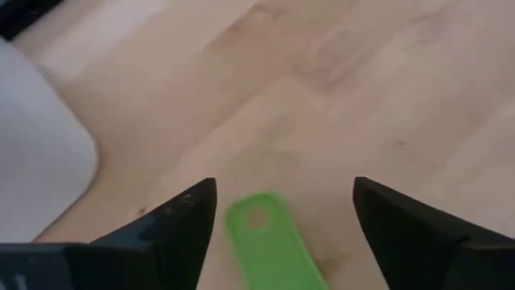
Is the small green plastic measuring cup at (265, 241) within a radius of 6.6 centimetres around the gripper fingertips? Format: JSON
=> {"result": true}
